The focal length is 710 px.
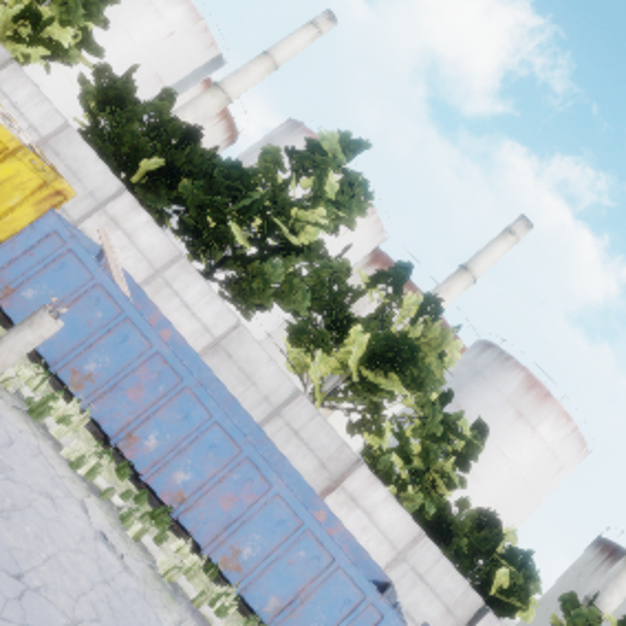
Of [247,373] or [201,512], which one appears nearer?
[201,512]

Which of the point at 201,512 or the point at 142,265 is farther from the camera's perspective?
the point at 142,265

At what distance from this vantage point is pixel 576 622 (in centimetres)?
2530

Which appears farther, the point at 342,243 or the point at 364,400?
the point at 342,243

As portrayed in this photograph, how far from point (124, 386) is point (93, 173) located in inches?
424

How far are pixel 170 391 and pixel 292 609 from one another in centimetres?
515

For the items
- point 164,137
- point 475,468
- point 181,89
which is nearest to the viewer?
point 164,137

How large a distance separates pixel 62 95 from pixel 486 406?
40.8m

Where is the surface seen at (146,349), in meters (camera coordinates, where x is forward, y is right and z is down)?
(16.23, -3.37, 0.72)

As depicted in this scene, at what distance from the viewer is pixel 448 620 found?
21.5 metres

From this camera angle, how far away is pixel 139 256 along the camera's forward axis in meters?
23.9

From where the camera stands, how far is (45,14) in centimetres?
2691

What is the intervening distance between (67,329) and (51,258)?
5.23 feet

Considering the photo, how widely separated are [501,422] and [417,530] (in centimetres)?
3125

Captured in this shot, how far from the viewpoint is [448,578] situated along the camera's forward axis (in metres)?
21.7

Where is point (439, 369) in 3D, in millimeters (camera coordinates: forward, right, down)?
(26222, 4892, 2067)

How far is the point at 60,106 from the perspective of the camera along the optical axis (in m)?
59.5

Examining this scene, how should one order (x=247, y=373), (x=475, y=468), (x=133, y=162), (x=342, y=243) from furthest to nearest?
1. (x=342, y=243)
2. (x=475, y=468)
3. (x=133, y=162)
4. (x=247, y=373)

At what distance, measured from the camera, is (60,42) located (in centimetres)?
2708

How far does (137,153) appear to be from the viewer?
28.7 meters

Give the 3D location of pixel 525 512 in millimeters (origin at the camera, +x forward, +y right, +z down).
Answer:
(52875, 16502, 15213)

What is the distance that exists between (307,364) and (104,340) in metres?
13.2

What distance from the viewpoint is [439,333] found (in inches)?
1031
